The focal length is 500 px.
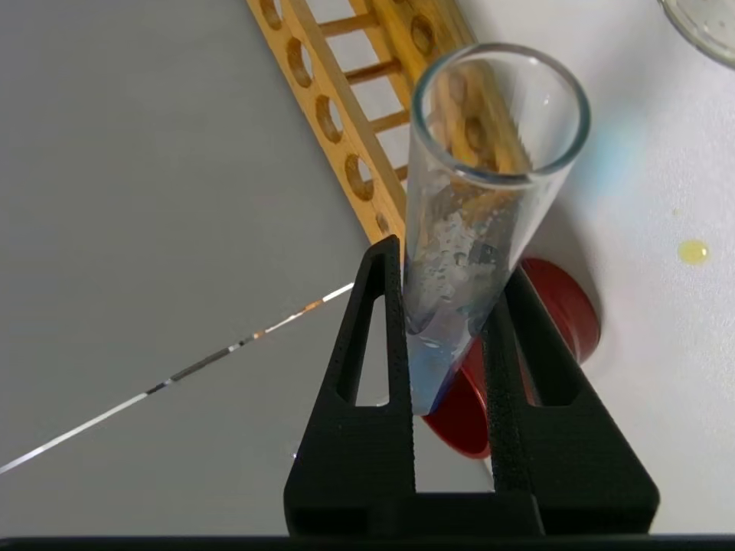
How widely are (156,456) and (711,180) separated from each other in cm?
38.0

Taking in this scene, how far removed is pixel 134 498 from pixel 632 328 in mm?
346

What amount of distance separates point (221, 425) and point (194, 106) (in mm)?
257

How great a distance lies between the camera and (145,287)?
14.98 inches

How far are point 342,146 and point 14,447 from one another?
0.30 meters

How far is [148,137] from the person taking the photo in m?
0.40

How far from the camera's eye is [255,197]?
421 mm

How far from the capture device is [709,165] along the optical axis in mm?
178

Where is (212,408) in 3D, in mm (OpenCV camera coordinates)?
(-118, 102, 385)

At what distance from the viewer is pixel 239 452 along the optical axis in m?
0.39

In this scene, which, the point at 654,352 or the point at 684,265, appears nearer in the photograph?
the point at 684,265

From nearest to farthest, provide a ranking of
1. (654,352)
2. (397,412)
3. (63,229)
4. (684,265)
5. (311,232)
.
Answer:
(397,412) → (684,265) → (654,352) → (63,229) → (311,232)

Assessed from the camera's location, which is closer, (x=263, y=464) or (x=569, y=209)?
(x=569, y=209)

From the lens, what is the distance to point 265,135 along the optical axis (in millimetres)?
432

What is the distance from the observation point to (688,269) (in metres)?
0.20

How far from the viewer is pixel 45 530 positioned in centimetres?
33.9

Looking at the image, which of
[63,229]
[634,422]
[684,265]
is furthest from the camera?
[63,229]

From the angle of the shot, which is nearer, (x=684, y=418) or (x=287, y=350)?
(x=684, y=418)

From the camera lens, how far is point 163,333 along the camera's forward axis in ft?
1.25

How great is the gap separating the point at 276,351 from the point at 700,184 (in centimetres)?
31.8

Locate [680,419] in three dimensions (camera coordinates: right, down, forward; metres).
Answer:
(0.160, 0.074, 0.242)

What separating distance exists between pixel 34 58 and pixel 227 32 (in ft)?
0.48

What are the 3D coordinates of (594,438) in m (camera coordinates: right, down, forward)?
(0.035, 0.025, 0.073)
